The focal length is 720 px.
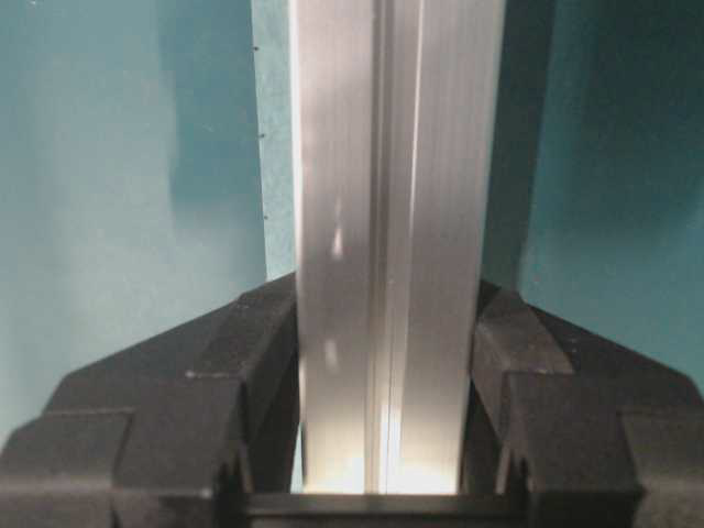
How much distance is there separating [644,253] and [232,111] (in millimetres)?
104

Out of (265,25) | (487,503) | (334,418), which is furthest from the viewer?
(265,25)

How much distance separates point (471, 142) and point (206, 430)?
0.181 ft

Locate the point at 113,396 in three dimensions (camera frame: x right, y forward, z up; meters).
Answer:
(-0.027, 0.083, -0.014)

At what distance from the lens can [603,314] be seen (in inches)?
7.12

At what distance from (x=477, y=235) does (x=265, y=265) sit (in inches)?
3.19

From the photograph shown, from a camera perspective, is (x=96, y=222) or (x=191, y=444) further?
(x=96, y=222)

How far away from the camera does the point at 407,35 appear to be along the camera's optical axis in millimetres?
99

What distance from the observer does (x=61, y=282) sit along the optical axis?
18.2 centimetres

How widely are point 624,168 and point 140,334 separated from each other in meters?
0.127

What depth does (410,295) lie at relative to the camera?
0.111 meters

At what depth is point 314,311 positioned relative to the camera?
0.114 meters

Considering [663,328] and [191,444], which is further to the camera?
[663,328]

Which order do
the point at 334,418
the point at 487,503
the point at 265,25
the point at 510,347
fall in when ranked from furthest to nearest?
the point at 265,25
the point at 334,418
the point at 510,347
the point at 487,503

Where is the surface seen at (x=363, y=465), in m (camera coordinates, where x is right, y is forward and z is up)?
(0.003, 0.124, -0.033)

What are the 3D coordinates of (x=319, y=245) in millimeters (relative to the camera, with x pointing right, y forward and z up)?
(-4, 109, 4)

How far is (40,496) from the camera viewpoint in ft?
0.222

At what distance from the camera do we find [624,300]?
17.9cm

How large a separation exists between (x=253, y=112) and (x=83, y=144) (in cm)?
4.1

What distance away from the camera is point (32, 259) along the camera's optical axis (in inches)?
7.06

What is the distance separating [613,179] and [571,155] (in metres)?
0.012

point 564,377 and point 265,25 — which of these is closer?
point 564,377

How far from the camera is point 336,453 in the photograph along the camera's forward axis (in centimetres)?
12.4
